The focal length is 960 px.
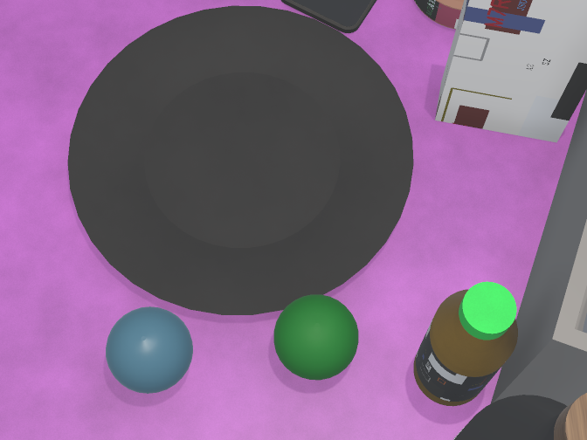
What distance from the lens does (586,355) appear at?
1.633ft

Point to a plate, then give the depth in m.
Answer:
(240, 160), 0.718 m

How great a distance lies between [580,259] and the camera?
20.14 inches

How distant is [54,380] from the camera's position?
0.659 meters

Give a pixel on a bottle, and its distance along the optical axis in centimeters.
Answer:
(466, 343), 54.5 centimeters

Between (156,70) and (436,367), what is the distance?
318mm

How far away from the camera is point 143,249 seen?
68.2 centimetres

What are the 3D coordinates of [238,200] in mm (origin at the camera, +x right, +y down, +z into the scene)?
(-40, -14, 705)

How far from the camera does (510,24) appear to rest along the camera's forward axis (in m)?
0.605

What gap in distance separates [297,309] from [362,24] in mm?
264

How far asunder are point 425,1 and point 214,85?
0.179m

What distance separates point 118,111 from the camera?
72.5 cm

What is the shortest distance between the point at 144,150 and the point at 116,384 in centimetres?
17.6

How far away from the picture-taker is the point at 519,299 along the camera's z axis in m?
0.681

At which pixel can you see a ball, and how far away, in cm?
(148, 350), 60.9 cm

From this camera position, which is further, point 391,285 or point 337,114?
point 337,114

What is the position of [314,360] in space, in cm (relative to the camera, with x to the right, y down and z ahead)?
(1.3, 9.0, 61.5)

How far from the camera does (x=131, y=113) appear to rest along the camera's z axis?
726mm
